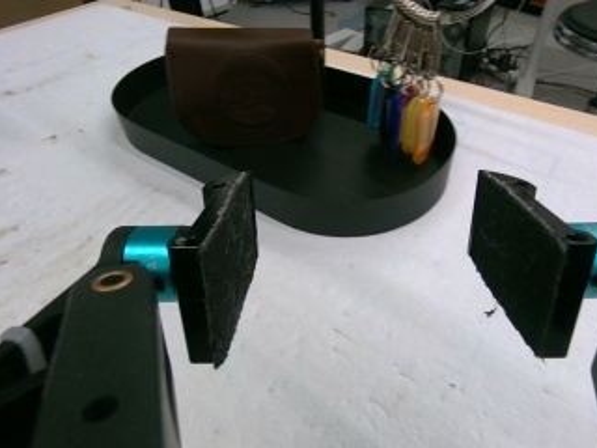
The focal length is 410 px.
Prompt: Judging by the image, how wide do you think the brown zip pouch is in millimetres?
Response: Approx. 106 millimetres

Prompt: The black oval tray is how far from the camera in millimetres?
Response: Approx. 284 millimetres

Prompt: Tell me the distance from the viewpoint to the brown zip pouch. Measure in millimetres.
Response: Approx. 283 millimetres

